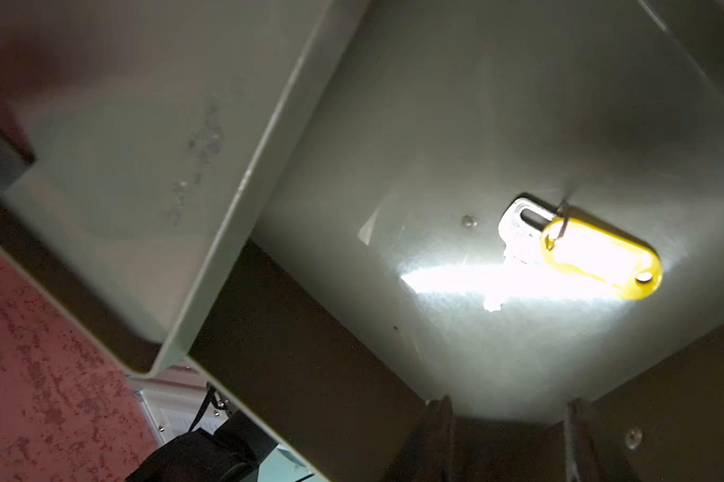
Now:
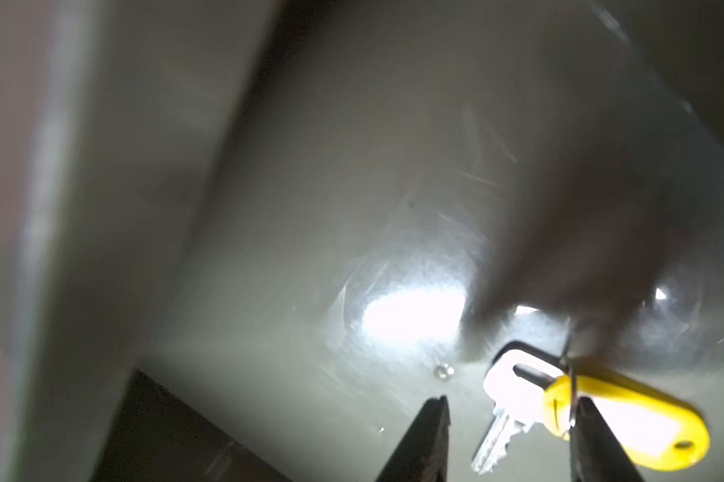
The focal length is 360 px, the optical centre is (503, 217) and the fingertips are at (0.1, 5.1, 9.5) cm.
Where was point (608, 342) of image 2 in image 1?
[592, 194]
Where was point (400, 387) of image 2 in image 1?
[434, 235]
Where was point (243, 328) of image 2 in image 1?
[323, 190]
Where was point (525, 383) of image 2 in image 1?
[529, 227]
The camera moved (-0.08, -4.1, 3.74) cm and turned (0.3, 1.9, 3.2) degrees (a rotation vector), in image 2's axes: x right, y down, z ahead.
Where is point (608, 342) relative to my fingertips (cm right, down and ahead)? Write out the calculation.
Match in image 1: (592, 194)
Lens distortion: small
Without the rotation = (592, 194) rotated by (-0.3, -1.9, -3.2) degrees = (578, 191)
Shift in y = 191 - 342 = -151 px
Pixels from centre = 191 - 217 = -26 px
Depth = (focal length × move down - pixels from centre × move ahead) / shift = (360 × (-4.1) - (-26) × 3.74) / (-151) = (-1476 - (-97.24)) / (-151) = -1378.76 / (-151) = 9.1 cm
Right of the camera ≈ 2.7 cm
Down from the camera ≈ 3.0 cm
Offset = (right, down, depth) - fingertips = (2.7, 3.0, 9.1) - (0.1, 5.1, 9.5) = (2.6, -2.1, -0.4) cm
Between the fingers? no
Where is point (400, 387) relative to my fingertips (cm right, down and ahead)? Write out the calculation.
Match in image 1: (434, 235)
Lens distortion: small
Without the rotation = (434, 235) rotated by (-0.3, -1.9, -3.2) degrees = (423, 241)
Shift in y = 241 - 387 = -146 px
Pixels from centre = 241 - 217 = 24 px
Depth = (focal length × move down - pixels from centre × move ahead) / shift = (360 × (-4.1) - 24 × 3.74) / (-146) = (-1476 - 89.76) / (-146) = -1565.76 / (-146) = 10.7 cm
Right of the camera ≈ -3.1 cm
Down from the camera ≈ 4.8 cm
Offset = (right, down, depth) - fingertips = (-3.1, 4.8, 10.7) - (0.1, 5.1, 9.5) = (-3.2, -0.3, 1.2) cm
Between the fingers? maybe
